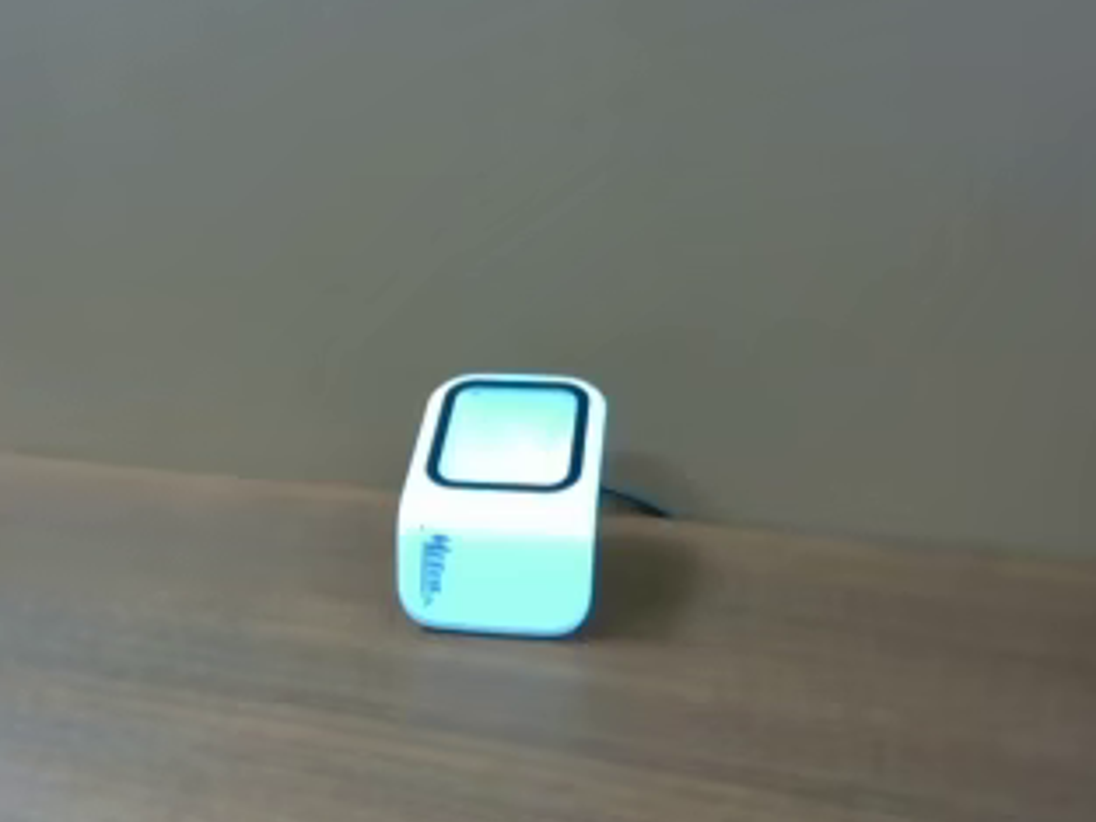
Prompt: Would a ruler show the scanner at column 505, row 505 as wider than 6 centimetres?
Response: Yes.

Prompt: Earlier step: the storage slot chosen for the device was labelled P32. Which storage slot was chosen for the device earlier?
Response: The chosen storage slot was P32.

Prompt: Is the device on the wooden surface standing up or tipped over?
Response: Standing up

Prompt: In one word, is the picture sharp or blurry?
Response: Blurry

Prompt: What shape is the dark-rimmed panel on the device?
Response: It is roughly a square with rounded corners.

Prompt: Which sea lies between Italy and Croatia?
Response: The Adriatic Sea

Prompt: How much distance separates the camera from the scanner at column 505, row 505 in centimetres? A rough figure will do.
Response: 51 centimetres.

